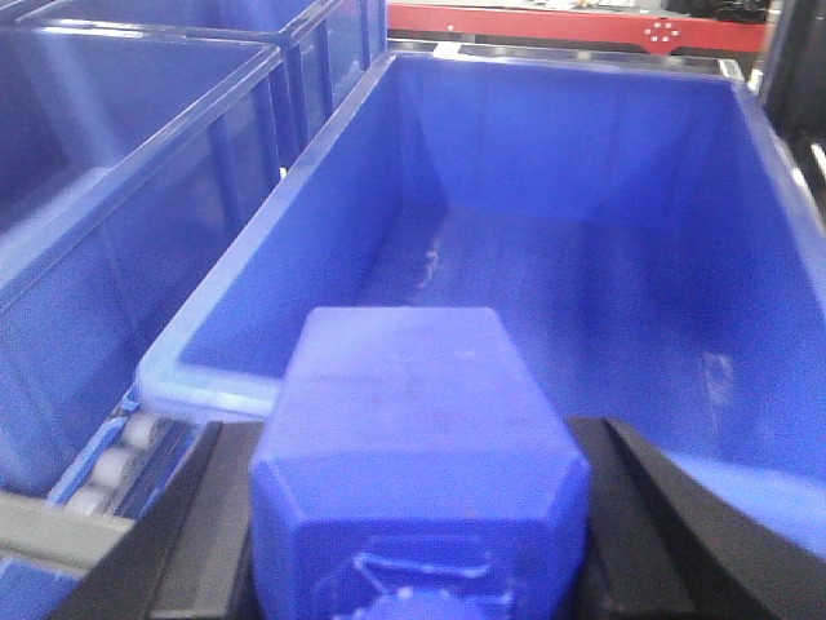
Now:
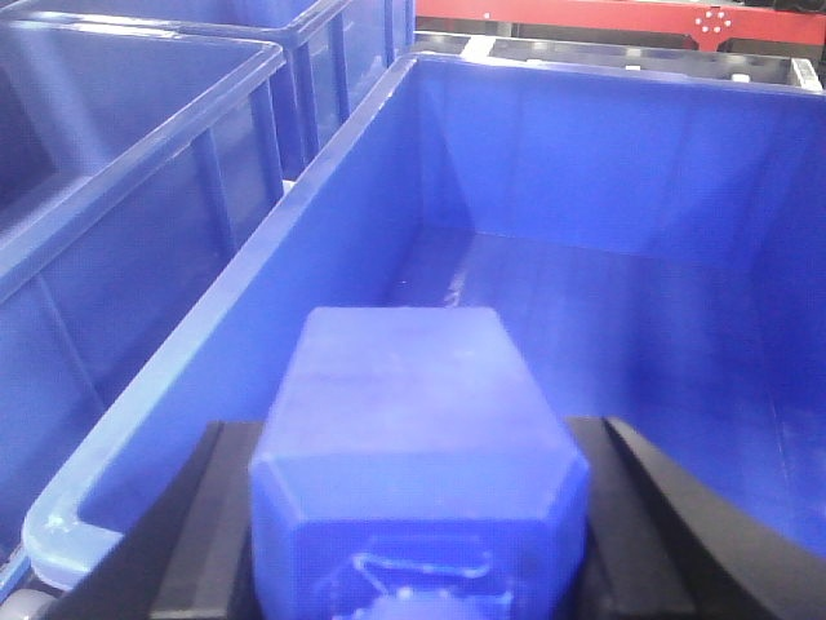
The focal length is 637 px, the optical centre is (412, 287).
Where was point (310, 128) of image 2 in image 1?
[300, 122]
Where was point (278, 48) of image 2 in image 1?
[276, 48]
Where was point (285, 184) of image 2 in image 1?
[281, 169]
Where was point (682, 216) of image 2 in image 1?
[622, 186]
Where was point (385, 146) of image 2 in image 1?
[371, 128]
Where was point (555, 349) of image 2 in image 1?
[518, 296]
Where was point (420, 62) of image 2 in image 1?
[399, 58]
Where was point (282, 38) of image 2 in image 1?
[277, 40]
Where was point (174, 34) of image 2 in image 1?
[183, 37]
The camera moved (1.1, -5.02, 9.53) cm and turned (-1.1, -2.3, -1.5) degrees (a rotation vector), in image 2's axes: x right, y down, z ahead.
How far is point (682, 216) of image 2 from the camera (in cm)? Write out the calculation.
Same point in image 1: (622, 186)
Lens distortion: small
Without the rotation = (622, 186) rotated by (1.1, 2.3, 1.5) degrees = (654, 178)
Shift in y = 178 - 216 = -38 px
Pixels from centre = 178 - 287 = -109 px
Depth = (focal length * move down - pixels from centre * move ahead) / shift = (637 * (-5.02) - (-109) * 9.53) / (-38) = (-3197.74 - (-1038.77)) / (-38) = -2158.97 / (-38) = 56.8 cm
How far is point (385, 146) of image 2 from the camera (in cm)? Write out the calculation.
Same point in image 1: (371, 128)
Lens distortion: small
Without the rotation = (371, 128) rotated by (1.1, 2.3, 1.5) degrees = (401, 115)
Shift in y = 115 - 146 = -31 px
Pixels from centre = 115 - 287 = -172 px
Depth = (focal length * move down - pixels from centre * move ahead) / shift = (637 * (-5.02) - (-172) * 9.53) / (-31) = (-3197.74 - (-1639.16)) / (-31) = -1558.58 / (-31) = 50.3 cm
